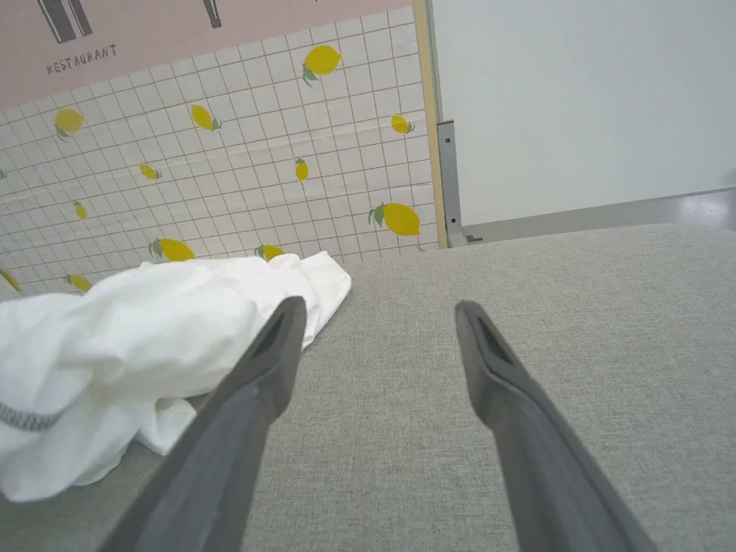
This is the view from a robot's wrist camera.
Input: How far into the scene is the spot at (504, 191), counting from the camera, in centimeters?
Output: 101.0 centimeters
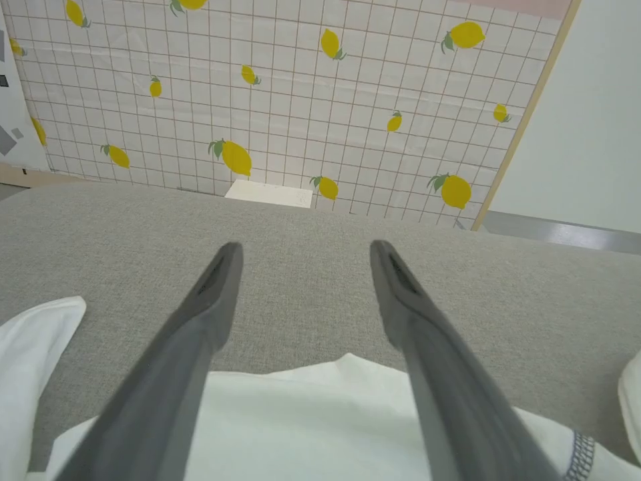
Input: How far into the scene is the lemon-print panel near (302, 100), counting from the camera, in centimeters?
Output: 76.3 centimeters
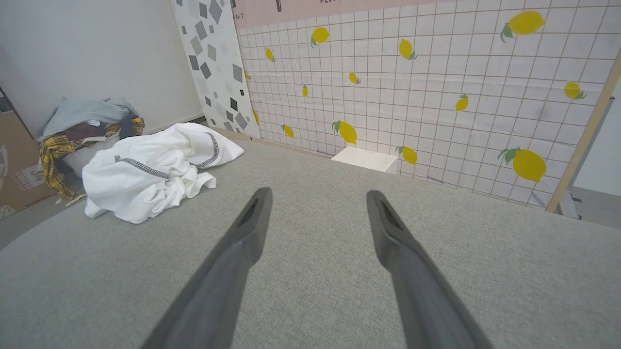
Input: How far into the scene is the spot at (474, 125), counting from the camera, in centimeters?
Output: 68.7 centimeters
